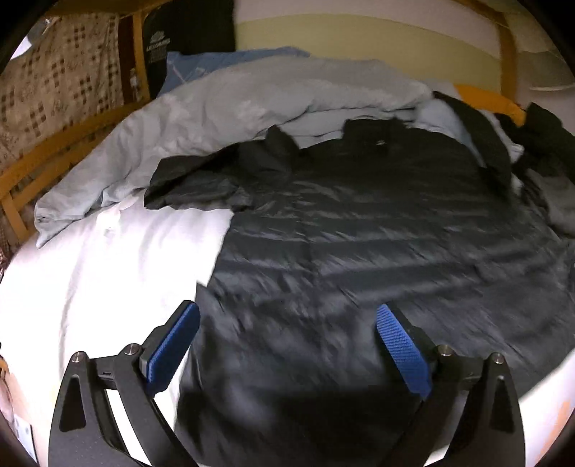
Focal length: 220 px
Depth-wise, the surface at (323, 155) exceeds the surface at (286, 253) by 8.4 inches.
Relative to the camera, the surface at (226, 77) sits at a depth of 20.4 inches.
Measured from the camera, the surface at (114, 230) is 12.2 inches away.
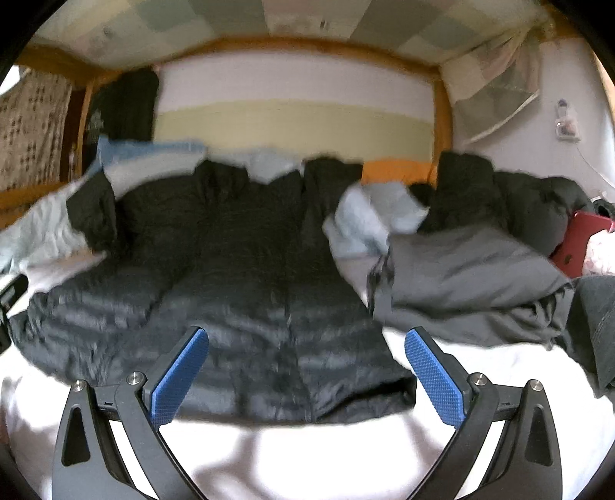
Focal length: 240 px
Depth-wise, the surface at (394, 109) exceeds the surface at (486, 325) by 29.2 inches.
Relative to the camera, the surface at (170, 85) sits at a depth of 31.3 inches.
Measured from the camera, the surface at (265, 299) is 11.6 inches away.
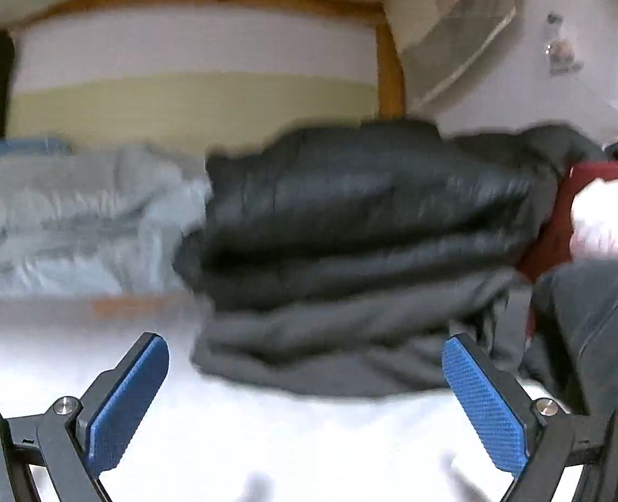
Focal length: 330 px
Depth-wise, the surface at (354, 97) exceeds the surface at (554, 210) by 29.3 inches.
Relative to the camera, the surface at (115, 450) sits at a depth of 2.5 inches.
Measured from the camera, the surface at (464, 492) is 6.1 inches away.
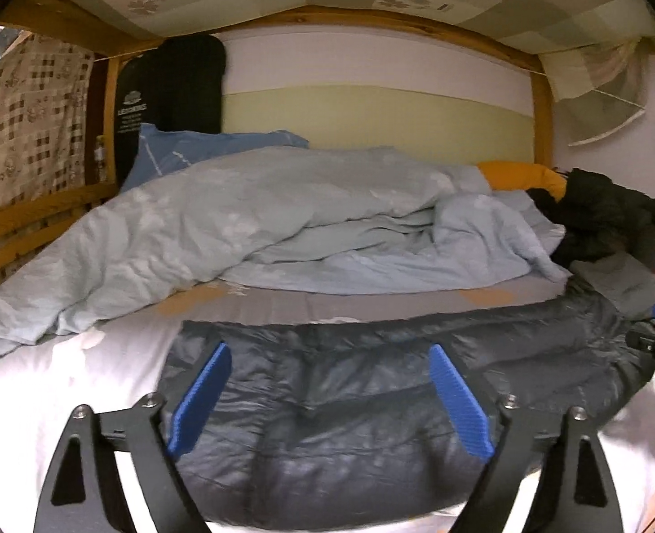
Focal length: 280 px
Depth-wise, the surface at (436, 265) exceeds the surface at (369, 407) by 13.6 inches.
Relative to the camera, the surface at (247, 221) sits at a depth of 22.4 inches.
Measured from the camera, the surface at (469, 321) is 9.0 inches away.
